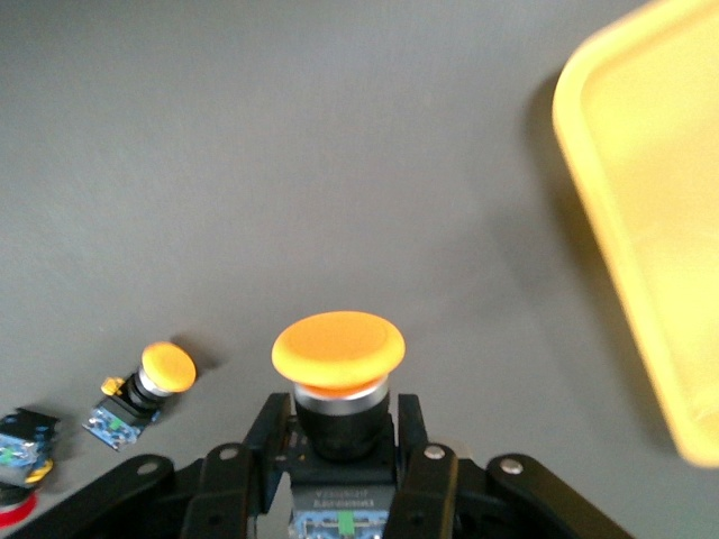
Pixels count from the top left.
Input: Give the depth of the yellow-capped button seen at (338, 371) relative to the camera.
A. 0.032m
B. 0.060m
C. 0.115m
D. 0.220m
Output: C
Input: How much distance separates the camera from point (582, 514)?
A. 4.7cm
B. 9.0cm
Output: B
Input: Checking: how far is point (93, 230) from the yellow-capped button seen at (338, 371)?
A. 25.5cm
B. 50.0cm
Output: A
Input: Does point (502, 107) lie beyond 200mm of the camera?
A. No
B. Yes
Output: B
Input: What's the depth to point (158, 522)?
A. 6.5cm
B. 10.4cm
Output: B
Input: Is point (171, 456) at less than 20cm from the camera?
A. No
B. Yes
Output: A
